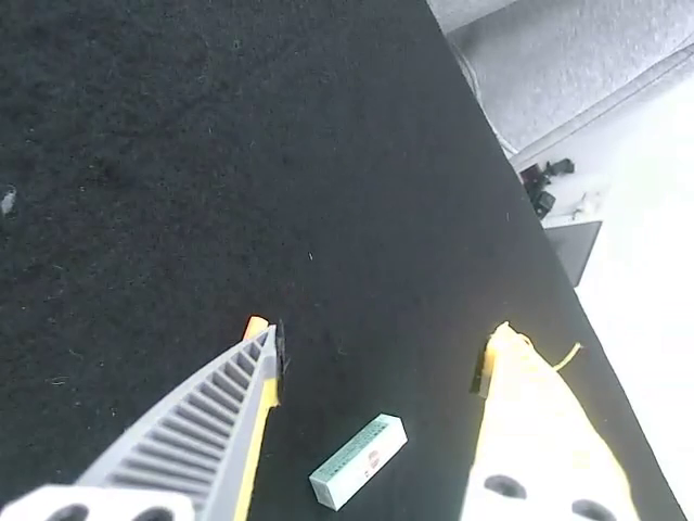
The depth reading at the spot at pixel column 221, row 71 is 23.5 cm.
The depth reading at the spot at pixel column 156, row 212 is 21.1 cm.
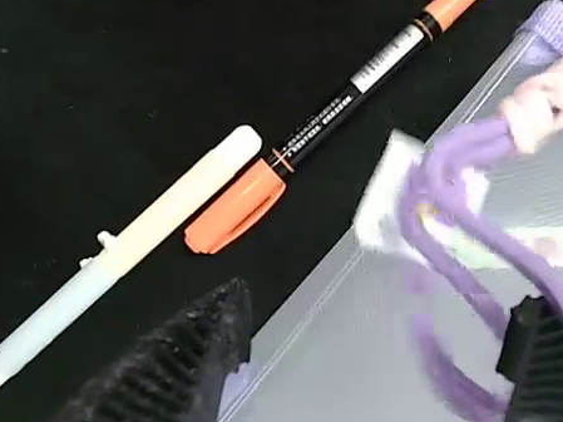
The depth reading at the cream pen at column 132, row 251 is 20.0 cm.
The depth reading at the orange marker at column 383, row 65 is 19.1 cm.
